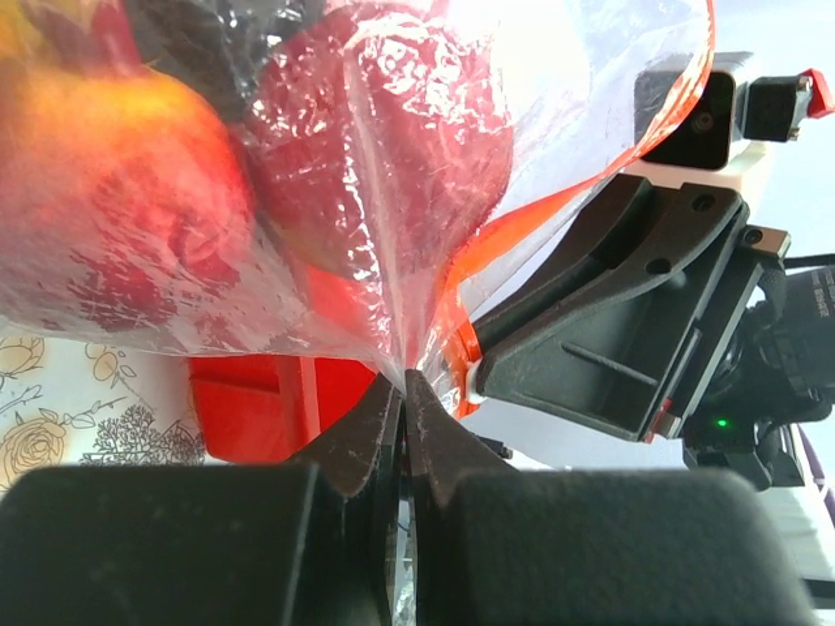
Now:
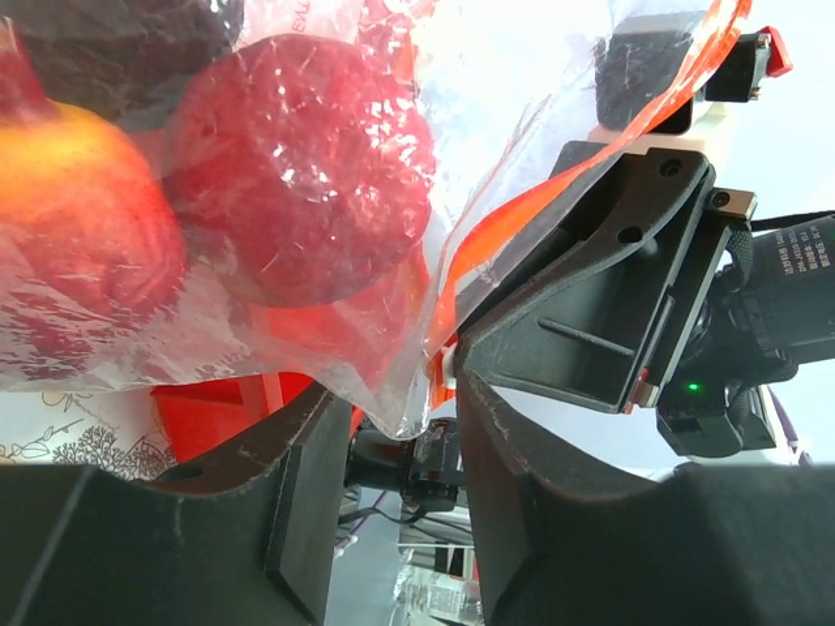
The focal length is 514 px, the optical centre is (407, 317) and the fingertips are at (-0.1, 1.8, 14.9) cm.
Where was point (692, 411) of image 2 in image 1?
[719, 446]
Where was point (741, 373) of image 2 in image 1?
[772, 411]
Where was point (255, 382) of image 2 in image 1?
[292, 370]
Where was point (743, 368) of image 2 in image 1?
[773, 406]
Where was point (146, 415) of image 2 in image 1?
[182, 399]
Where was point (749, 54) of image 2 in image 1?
[789, 95]
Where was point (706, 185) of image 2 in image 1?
[739, 222]
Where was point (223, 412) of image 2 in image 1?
[253, 401]
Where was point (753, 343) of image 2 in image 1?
[784, 382]
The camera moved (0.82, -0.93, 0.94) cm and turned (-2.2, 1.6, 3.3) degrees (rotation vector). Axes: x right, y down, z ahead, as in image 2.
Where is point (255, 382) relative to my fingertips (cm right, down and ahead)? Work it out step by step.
Same point in image 1: (292, 370)
Lens distortion: small
With the camera's turn undone = (292, 370) rotated by (2.2, -1.6, -3.3) degrees = (280, 357)
Disparity in x = 280 - 255 = 25 px
Pixels from centre = 280 - 407 = -127 px
Depth = (focal length × move right - pixels from centre × move ahead) / disparity = (514 × 0.82 - (-127) × 0.94) / 25 = (421.48 - (-119.38)) / 25 = 540.86 / 25 = 21.6 cm
Right of the camera = (x - centre x) × depth / focal length = (255 - 407) × 21.6 / 514 = -6.4 cm
Down from the camera = (y - centre y) × depth / focal length = (382 - 317) × 21.6 / 514 = 2.7 cm
Offset = (right, down, depth) - fingertips = (-6.4, 2.7, 21.6) - (-0.1, 1.8, 14.9) = (-6.3, 0.9, 6.7) cm
Between the fingers? no
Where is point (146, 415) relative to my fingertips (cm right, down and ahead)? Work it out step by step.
Same point in image 1: (182, 399)
Lens distortion: small
With the camera's turn undone = (182, 399) rotated by (2.2, -1.6, -3.3) degrees = (171, 393)
Disparity in x = 171 - 146 = 25 px
Pixels from centre = 171 - 407 = -236 px
Depth = (focal length × move right - pixels from centre × move ahead) / disparity = (514 × 0.82 - (-236) × 0.94) / 25 = (421.48 - (-221.84)) / 25 = 643.32 / 25 = 25.7 cm
Right of the camera ≈ -13.2 cm
Down from the camera ≈ 4.9 cm
Offset = (right, down, depth) - fingertips = (-13.2, 4.9, 25.7) - (-0.1, 1.8, 14.9) = (-13.1, 3.1, 10.8) cm
Between the fingers? no
